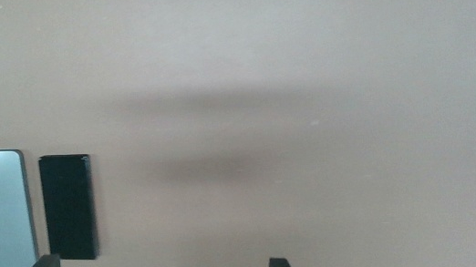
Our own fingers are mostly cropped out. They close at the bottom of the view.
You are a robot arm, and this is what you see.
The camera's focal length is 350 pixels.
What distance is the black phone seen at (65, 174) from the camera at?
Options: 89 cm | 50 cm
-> 50 cm
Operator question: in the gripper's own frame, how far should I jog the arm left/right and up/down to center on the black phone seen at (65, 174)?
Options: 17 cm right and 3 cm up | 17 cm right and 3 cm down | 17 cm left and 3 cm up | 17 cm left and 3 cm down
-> 17 cm left and 3 cm down
